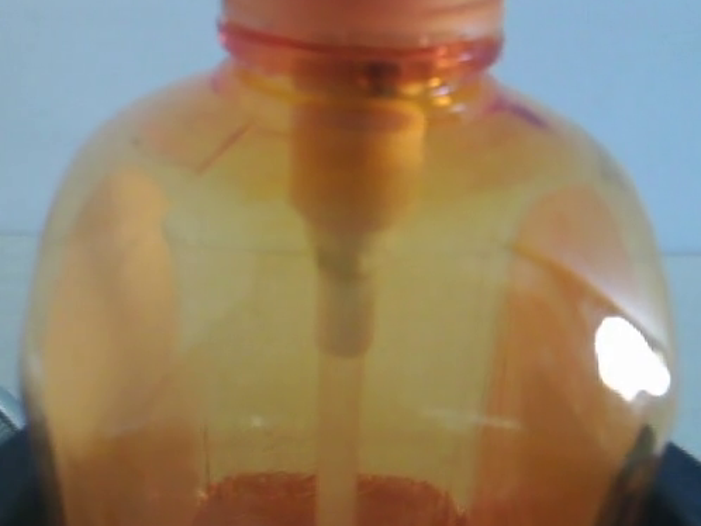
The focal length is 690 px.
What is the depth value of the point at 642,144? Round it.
Approximately 43 centimeters
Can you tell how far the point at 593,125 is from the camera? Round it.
Approximately 43 centimeters
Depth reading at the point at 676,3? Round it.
Approximately 39 centimeters
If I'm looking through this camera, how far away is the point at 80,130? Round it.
Approximately 42 centimeters
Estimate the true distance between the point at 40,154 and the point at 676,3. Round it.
Approximately 39 centimeters
